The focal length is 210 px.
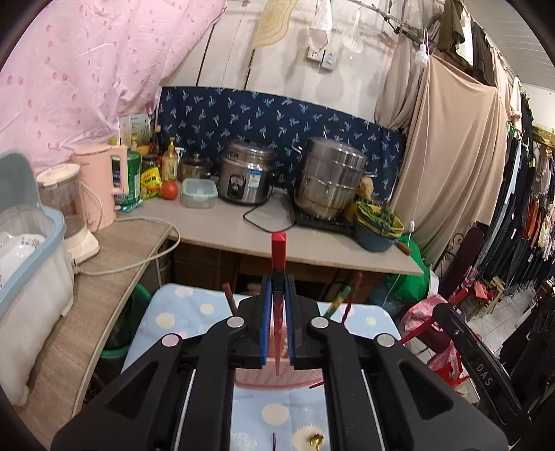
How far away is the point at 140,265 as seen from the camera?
440 mm

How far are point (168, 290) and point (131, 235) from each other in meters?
0.21

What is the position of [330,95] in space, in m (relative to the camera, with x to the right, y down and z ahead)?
(0.312, -0.765, 1.066)

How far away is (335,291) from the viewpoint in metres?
0.99

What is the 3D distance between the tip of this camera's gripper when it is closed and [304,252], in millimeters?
622

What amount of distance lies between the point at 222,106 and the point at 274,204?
0.60 metres

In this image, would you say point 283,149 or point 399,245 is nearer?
point 399,245

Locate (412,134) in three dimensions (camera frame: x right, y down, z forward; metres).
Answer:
(0.770, -0.519, 0.962)

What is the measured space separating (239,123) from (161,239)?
2.476ft

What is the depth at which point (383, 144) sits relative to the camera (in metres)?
1.06

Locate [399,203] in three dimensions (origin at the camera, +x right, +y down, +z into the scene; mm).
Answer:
(728, -130, 1127)

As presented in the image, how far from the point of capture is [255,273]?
2.805 feet

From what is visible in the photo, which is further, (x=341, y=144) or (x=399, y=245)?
(x=399, y=245)

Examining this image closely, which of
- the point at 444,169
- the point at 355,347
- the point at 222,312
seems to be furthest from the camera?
the point at 444,169

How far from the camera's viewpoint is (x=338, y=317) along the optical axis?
53.3 cm

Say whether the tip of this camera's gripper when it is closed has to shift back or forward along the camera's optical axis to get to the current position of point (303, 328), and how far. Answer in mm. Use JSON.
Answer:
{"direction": "back", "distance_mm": 53}

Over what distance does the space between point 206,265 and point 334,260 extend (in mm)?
512

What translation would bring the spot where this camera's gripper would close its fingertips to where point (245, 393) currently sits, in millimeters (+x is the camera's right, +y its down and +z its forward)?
(-61, 284, 177)

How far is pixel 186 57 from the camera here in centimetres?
87.4

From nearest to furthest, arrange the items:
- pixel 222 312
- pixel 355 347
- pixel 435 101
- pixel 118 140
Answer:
1. pixel 355 347
2. pixel 222 312
3. pixel 118 140
4. pixel 435 101

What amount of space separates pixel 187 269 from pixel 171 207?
0.27m

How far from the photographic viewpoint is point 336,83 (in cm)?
102.9

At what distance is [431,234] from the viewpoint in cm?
119.8

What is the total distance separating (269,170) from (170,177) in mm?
483

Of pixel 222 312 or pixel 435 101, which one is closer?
pixel 222 312

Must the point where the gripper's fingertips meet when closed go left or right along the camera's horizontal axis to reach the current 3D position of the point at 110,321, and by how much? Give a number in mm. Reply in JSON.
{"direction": "left", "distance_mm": 324}

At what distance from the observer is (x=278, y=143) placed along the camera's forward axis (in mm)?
1089
